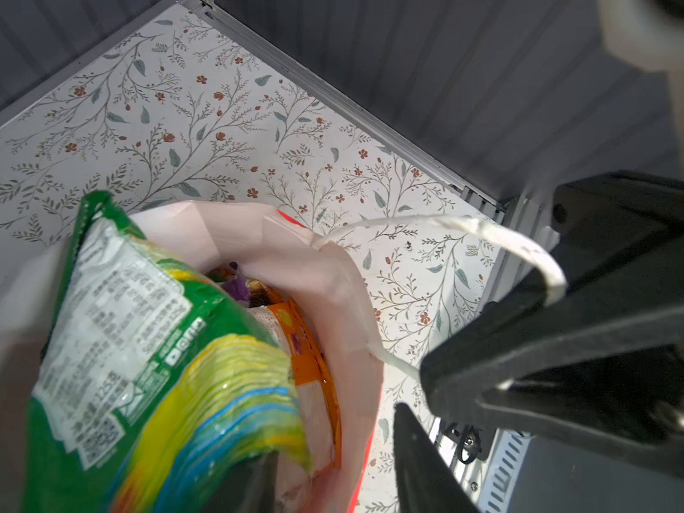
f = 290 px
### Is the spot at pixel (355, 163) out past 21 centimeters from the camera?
yes

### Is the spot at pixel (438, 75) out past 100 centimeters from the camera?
no

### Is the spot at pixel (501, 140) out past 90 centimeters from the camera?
no

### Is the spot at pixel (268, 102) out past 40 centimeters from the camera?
yes

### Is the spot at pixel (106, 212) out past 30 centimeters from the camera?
no

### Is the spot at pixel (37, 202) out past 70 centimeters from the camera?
no

